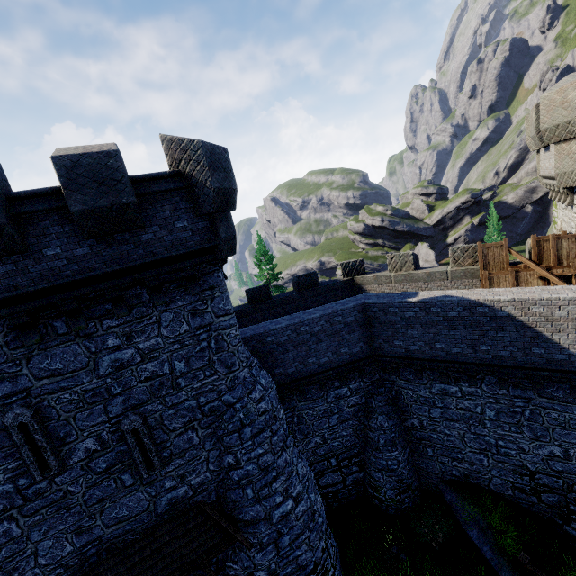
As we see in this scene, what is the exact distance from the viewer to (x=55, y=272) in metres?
6.82

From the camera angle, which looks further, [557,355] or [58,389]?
[557,355]

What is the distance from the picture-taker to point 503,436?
38.4ft

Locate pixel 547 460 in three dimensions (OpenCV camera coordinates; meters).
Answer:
(10.00, 6.64, 11.09)

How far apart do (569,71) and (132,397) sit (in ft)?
357

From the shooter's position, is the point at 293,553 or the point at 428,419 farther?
the point at 428,419

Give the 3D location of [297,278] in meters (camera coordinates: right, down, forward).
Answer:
(0.53, -0.53, 16.28)

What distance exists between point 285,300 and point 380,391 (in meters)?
6.69

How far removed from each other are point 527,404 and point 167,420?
1288 cm

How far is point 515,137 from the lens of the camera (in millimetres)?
71000

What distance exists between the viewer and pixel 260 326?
12406 mm

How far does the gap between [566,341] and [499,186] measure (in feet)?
254

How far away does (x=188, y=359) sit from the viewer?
890cm

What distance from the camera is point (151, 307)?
8.27 meters

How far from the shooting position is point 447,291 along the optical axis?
11.4 metres

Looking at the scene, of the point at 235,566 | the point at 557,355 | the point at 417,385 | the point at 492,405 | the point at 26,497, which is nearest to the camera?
the point at 26,497

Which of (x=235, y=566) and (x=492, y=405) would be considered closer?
(x=235, y=566)

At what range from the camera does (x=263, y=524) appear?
9844mm

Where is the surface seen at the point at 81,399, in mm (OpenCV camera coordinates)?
(-5572, 2999, 7770)

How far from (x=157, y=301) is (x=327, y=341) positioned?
23.6 feet

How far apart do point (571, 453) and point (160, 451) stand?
14468 mm

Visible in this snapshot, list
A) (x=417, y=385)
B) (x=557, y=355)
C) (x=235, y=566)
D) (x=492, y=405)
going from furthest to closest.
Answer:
(x=417, y=385) > (x=492, y=405) > (x=235, y=566) > (x=557, y=355)

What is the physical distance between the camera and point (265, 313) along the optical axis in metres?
16.0
